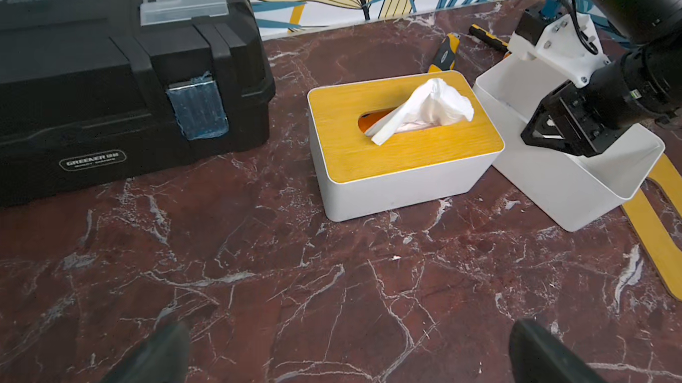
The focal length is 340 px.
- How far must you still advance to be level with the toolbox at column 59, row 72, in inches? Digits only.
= 9
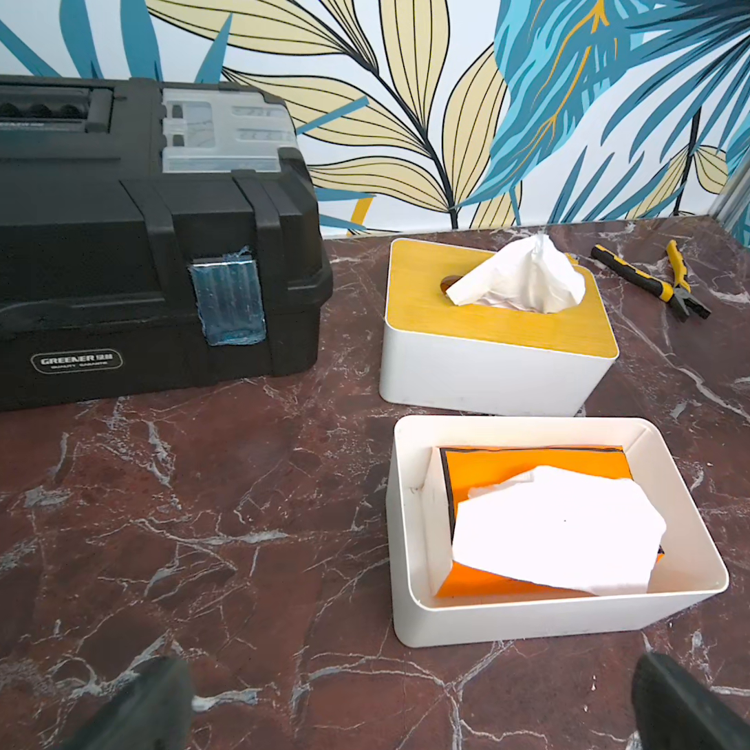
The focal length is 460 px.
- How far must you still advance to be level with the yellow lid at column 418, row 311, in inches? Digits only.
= 13
